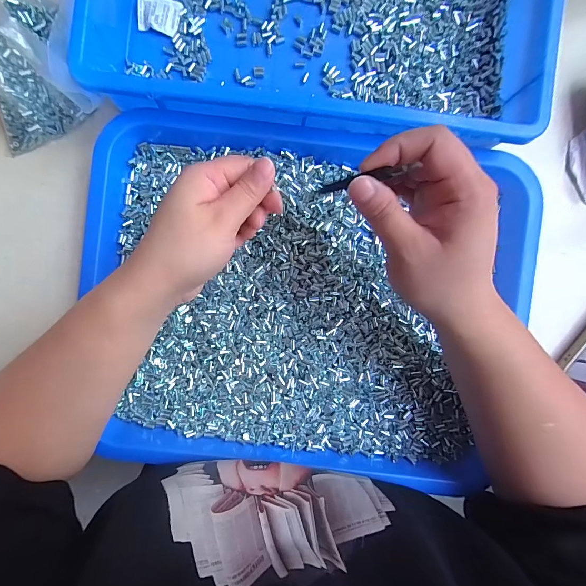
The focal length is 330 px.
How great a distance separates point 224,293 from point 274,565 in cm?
20.2

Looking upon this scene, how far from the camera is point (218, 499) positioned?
0.22 m

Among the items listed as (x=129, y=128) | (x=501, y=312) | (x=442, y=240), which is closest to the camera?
(x=442, y=240)

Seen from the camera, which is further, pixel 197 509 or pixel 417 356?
pixel 417 356

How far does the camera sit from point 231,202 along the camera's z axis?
206 millimetres

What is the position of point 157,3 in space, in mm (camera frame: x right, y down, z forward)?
(-124, -259, 306)

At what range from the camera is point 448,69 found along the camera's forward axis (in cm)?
32.7

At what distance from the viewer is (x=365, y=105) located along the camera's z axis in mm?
319

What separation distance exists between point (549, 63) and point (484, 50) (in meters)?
0.07

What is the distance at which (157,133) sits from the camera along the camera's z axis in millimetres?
301

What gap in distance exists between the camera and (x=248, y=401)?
289mm

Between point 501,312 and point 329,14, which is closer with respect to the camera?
point 501,312

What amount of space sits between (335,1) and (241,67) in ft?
0.34

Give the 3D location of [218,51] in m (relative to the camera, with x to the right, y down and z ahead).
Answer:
(-0.070, -0.221, 0.315)

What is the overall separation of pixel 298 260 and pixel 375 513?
203mm

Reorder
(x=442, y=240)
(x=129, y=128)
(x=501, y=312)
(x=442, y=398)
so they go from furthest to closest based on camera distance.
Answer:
(x=442, y=398)
(x=129, y=128)
(x=501, y=312)
(x=442, y=240)

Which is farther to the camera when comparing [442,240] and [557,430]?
[557,430]

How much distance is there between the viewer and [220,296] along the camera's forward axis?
0.29 metres

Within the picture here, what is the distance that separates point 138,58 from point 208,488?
372mm

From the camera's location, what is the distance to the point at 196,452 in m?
0.29

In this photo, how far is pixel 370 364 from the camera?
29.7cm

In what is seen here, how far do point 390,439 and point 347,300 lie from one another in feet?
0.45

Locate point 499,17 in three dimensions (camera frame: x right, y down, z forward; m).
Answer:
(0.181, -0.243, 0.329)
